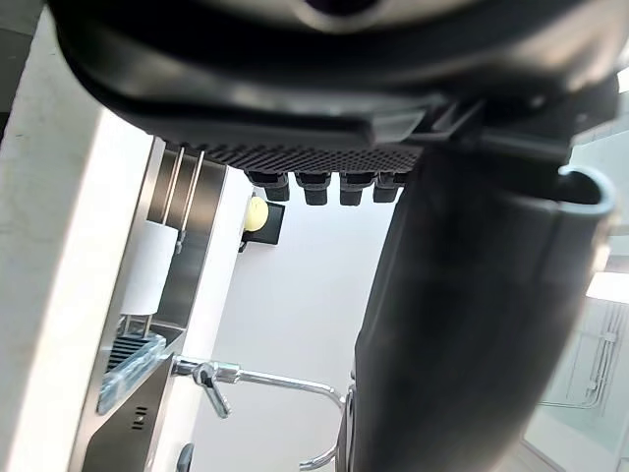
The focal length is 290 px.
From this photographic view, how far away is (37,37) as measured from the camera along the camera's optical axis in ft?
0.590

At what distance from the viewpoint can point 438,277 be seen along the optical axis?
0.165ft

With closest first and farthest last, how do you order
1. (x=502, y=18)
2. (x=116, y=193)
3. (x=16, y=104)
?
(x=502, y=18) → (x=16, y=104) → (x=116, y=193)

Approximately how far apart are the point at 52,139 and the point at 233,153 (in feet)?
0.631

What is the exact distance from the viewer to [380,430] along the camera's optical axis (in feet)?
0.207

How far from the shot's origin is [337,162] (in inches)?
2.89

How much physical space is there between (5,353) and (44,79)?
0.177 metres

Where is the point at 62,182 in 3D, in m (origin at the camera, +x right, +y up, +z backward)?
(-0.172, 0.045, -0.188)

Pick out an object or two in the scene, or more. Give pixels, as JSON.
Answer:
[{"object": "white cup", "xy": [147, 271]}]

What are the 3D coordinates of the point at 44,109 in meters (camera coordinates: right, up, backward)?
(-0.181, 0.091, -0.182)

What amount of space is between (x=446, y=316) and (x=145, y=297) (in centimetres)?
40.8

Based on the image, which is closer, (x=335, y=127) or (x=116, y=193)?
(x=335, y=127)

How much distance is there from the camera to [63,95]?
185 mm

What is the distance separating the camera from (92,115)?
0.626 feet

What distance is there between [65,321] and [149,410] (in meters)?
0.455

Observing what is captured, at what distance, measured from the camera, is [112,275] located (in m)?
0.264

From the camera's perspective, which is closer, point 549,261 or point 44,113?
point 549,261

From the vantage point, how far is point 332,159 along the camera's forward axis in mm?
74
